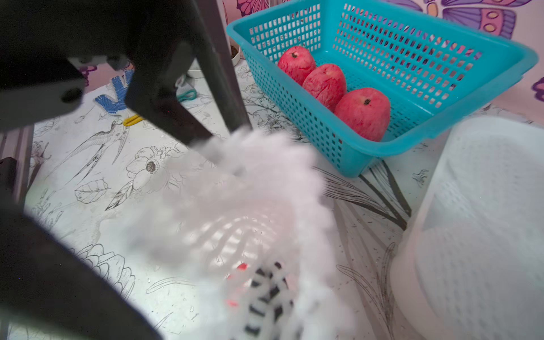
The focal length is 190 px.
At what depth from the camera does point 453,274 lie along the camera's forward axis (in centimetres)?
15.2

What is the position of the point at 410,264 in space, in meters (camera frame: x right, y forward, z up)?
(0.110, 0.148, -0.070)

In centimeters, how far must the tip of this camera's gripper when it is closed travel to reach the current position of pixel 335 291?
14.2

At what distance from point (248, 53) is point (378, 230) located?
1.008 feet

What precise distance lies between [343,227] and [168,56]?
23.2cm

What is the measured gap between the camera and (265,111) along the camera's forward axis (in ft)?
1.184

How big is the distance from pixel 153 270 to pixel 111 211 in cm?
11.5

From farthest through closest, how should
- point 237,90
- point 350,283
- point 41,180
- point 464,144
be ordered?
1. point 41,180
2. point 464,144
3. point 350,283
4. point 237,90

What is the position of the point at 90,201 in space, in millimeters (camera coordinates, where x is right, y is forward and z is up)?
(-266, 287, -48)

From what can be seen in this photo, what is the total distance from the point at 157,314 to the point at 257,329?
0.203 meters

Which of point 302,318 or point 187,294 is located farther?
point 187,294

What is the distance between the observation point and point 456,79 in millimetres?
273

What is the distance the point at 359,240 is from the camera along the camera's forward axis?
222mm

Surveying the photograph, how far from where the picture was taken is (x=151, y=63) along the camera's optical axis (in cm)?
8.4

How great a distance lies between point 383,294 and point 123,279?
28.6 centimetres

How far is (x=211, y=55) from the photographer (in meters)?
0.077

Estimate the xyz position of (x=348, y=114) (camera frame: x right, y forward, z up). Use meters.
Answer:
(0.103, 0.243, 0.063)

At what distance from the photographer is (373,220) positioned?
0.234m

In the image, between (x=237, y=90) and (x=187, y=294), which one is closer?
(x=237, y=90)

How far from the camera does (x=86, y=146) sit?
0.355m

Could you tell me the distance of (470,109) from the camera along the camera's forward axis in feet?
0.580

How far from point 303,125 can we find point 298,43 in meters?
0.235

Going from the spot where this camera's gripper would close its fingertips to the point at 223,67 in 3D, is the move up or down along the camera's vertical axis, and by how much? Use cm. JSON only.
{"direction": "up", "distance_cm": 8.9}

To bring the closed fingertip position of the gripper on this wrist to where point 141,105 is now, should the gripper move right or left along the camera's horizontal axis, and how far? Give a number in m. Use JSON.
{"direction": "left", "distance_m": 0.065}

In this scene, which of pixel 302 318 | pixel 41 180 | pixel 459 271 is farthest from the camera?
pixel 41 180

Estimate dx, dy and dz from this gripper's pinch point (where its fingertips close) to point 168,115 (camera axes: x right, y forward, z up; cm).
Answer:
(-5.2, 0.5, 7.6)

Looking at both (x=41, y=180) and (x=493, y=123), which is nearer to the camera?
(x=493, y=123)
